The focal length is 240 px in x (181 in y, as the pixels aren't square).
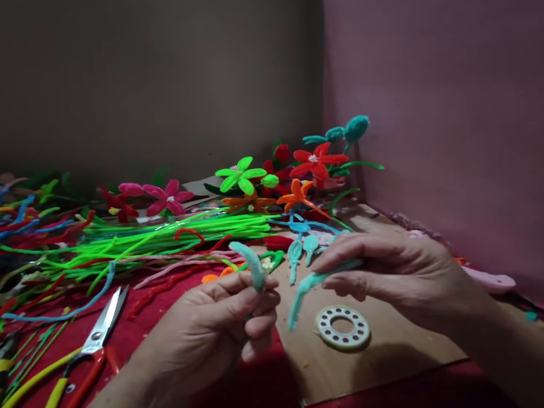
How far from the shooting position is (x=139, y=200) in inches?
18.82

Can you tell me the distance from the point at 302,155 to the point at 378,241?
279mm

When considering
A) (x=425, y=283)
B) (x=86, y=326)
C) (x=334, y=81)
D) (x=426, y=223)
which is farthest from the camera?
(x=334, y=81)

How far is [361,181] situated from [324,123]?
0.597 ft

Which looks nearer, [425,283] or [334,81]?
[425,283]

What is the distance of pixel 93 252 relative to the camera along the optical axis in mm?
333

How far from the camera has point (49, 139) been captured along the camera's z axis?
3.425ft

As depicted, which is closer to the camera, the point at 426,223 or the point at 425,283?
the point at 425,283

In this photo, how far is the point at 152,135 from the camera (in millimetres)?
756

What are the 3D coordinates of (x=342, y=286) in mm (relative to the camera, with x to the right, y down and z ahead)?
(47, 73, 156)

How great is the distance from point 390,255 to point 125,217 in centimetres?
42.6

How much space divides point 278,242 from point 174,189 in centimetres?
22.7

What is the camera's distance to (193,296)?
18.9 cm

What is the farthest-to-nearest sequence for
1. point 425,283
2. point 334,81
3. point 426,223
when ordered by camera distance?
point 334,81, point 426,223, point 425,283

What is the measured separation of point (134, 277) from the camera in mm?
348

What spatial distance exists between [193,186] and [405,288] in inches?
18.76

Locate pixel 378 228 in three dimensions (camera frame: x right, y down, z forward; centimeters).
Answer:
(17.9, 5.6, 40.8)

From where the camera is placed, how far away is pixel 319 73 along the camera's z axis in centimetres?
46.6

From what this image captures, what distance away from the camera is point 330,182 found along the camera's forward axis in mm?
425

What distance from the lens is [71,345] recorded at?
0.860 ft

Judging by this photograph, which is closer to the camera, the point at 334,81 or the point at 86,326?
the point at 86,326

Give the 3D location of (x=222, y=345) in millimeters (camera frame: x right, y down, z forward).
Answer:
(-37, 141, 173)

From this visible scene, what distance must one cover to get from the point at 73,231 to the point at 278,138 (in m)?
0.467
